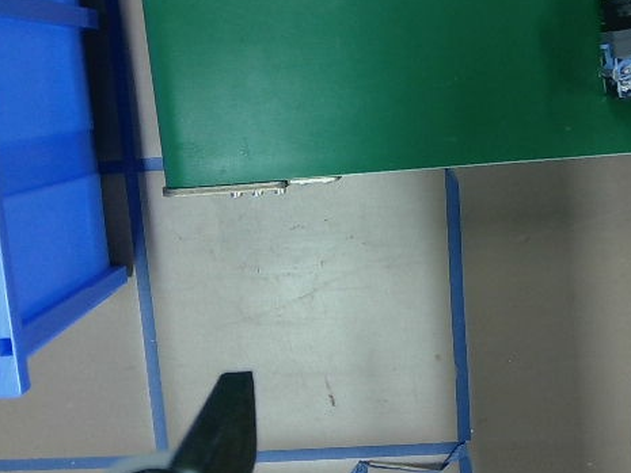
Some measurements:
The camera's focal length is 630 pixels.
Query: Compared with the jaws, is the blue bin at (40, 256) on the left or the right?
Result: left
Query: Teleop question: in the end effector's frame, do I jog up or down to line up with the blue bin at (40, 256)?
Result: down
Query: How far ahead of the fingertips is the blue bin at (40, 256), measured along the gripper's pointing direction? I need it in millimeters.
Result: 221
